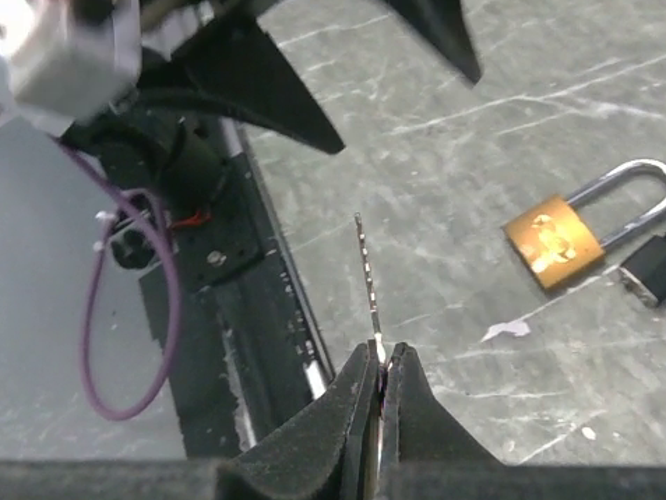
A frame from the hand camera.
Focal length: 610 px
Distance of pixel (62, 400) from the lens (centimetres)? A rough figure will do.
approximately 53 centimetres

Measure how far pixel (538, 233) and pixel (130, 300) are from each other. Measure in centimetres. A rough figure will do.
approximately 35 centimetres

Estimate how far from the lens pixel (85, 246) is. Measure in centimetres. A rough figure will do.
approximately 60 centimetres

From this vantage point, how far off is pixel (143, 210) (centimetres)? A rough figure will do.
approximately 57 centimetres

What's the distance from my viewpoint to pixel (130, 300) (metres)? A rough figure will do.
approximately 0.54 metres

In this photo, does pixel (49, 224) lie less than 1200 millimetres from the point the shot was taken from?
yep

